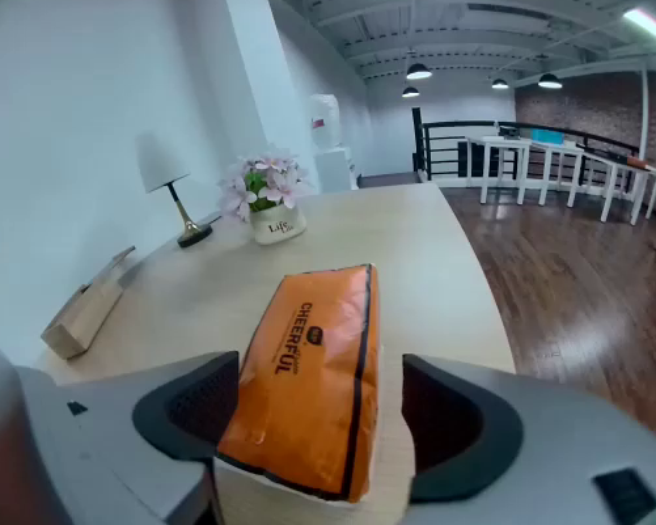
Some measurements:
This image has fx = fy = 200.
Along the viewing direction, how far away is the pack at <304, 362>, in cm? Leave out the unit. 9.7
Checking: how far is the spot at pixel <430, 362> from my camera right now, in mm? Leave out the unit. 72
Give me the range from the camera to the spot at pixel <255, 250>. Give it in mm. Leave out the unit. 406
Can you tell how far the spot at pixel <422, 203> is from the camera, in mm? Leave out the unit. 433
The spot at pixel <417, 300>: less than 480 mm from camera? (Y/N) Y
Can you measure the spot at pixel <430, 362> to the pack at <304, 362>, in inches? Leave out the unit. 2.4
